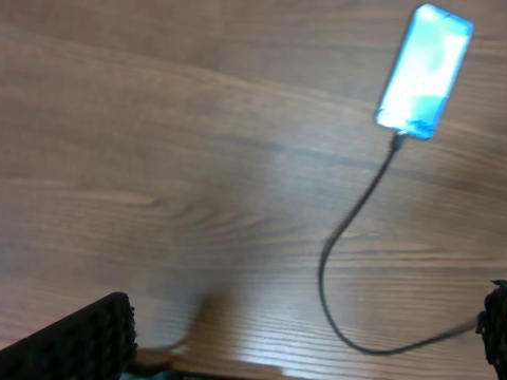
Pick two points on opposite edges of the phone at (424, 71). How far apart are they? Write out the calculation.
Real size ≈ 7.5 cm
Endpoints: (398, 61), (453, 82)
Size in pixels = sqrt((453 - 398)^2 + (82 - 61)^2) = 59 px
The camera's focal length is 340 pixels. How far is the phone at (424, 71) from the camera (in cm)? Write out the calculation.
Depth = focal length * real size / size in pixels = 340 * 7.5 / 59 = 43.2 cm
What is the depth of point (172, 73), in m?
0.41
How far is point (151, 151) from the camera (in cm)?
40.6
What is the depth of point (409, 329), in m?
0.44
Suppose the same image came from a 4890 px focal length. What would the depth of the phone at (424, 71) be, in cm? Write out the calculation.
Depth = focal length * real size / size in pixels = 4890 * 7.5 / 59 = 621.6 cm
